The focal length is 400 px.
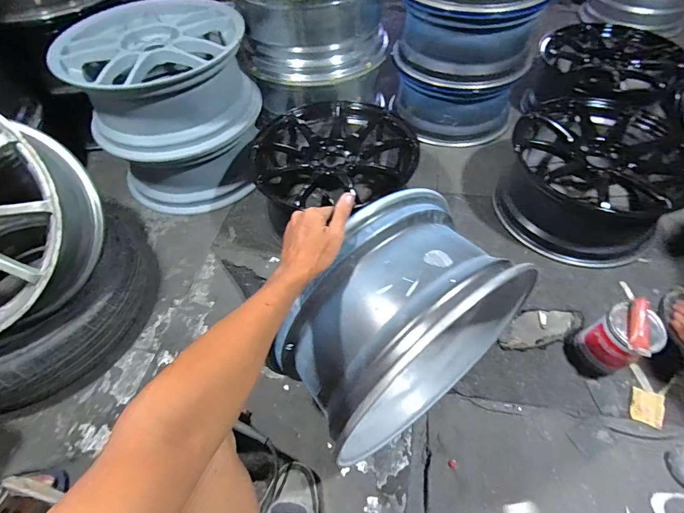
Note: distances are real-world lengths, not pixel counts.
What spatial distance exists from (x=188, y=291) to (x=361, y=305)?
64.4 cm

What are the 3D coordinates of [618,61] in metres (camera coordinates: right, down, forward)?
(0.871, -0.613, 1.250)

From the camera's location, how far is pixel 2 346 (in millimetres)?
795

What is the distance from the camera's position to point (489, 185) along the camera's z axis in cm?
119.7

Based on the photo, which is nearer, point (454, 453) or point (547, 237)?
point (454, 453)

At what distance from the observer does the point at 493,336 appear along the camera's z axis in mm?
785

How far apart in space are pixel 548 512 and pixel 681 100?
127.4cm

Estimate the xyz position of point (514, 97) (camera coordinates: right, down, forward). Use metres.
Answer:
(0.598, -0.553, 1.375)

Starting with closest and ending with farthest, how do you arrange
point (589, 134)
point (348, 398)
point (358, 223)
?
point (348, 398) → point (358, 223) → point (589, 134)

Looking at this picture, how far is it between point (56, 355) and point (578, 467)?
1.032m

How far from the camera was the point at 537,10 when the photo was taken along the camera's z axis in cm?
106.5

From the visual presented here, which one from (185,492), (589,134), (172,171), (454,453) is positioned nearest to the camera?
(185,492)

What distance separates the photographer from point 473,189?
1.203 m

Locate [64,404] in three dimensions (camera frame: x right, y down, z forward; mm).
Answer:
(-610, 325, 870)

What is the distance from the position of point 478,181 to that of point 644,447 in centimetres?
76.1

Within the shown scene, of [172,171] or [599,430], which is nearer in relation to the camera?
[599,430]

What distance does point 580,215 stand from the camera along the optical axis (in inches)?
39.88

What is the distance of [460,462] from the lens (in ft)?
2.466

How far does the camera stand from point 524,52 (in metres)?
1.154

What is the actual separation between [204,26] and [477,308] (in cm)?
98.1

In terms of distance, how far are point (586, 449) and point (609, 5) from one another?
176.5 centimetres

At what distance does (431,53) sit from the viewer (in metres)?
1.156
